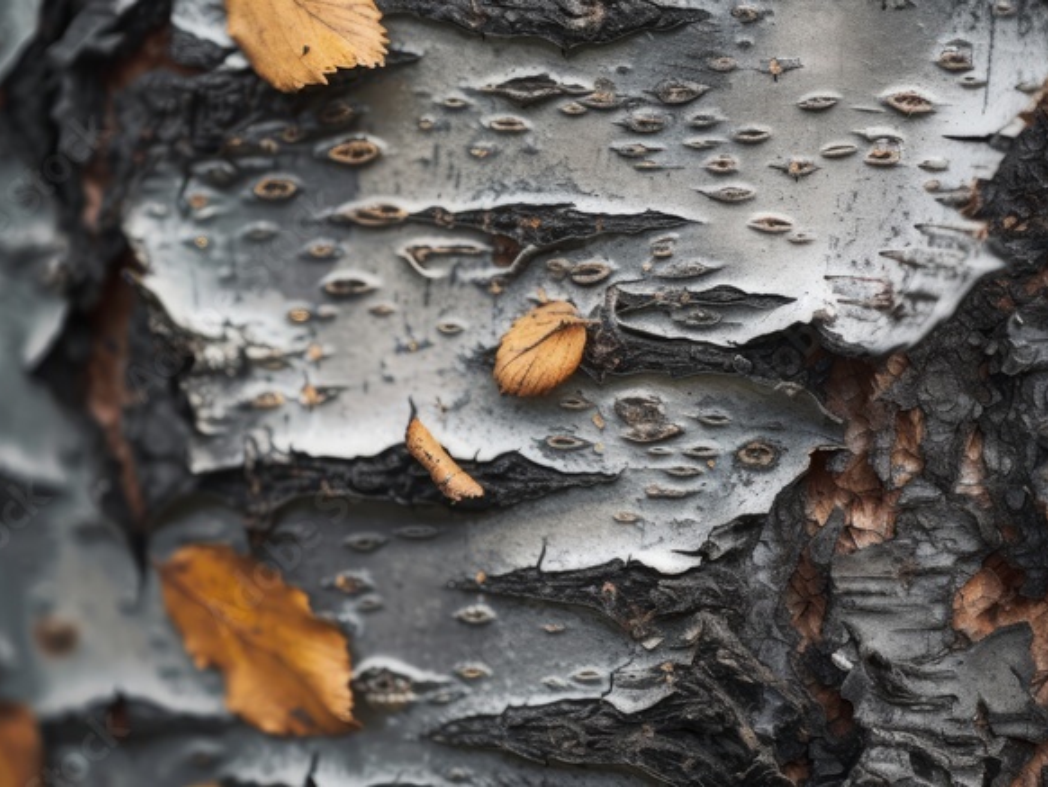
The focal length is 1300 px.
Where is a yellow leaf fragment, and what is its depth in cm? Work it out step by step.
Position in the image: (260, 642)
Opposite edges: (175, 553), (346, 730)
Span in the image = √((346 - 175)² + (730 - 553)²) = 246 px
True span ≈ 3.3 cm
Distance from the camera = focal length · true span / span in the image = 1300 · 3.3 / 246 = 17.4 cm
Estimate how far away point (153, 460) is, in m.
0.17
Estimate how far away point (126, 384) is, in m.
0.18
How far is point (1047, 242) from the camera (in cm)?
15.6
